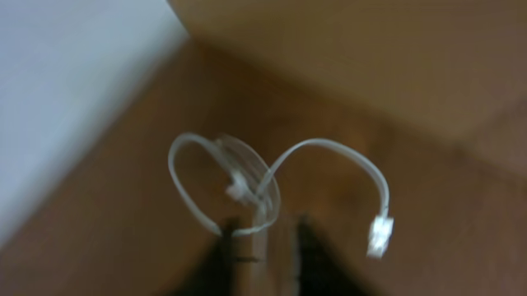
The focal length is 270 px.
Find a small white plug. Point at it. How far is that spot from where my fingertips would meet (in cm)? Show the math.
Where the fingertips would meet: pixel (260, 244), depth: about 9.5 cm
Small white plug: pixel (381, 227), depth: about 27.9 cm
Forward = object depth - fingertip depth = 27.9 - 9.5 = 18.4 cm
Right of the fingertips: about 12.7 cm
Down from the fingertips: about 5.0 cm
Straight-line distance = sqrt(forward^2 + right^2 + down^2) = sqrt(18.4^2 + 12.7^2 + 5.0^2) = 22.9 cm
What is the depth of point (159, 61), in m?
0.417
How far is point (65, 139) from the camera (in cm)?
35.4
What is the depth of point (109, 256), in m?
0.328
